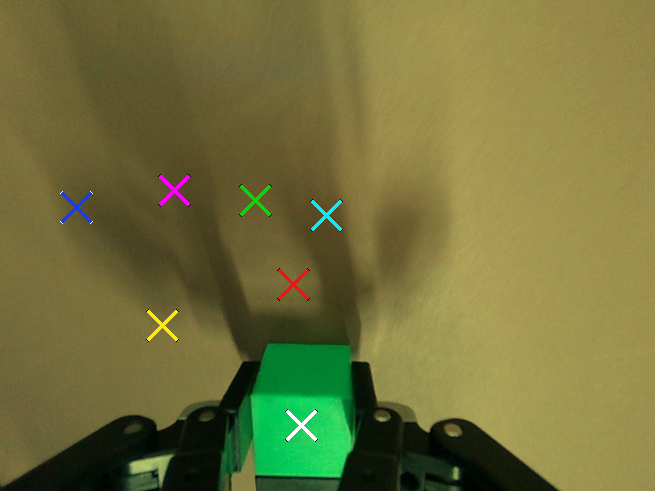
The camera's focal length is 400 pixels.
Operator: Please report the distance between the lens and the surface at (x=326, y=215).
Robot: 145 mm
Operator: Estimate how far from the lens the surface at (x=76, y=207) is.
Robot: 148 mm
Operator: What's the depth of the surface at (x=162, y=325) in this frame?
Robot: 166 mm
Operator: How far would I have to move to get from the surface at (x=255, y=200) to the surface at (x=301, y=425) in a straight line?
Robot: 78 mm
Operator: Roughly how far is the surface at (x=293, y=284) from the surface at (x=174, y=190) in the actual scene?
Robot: 56 mm
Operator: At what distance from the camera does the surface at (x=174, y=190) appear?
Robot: 144 mm
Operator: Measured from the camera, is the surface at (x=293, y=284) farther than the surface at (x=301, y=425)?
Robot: yes
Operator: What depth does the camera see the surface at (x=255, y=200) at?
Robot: 144 mm
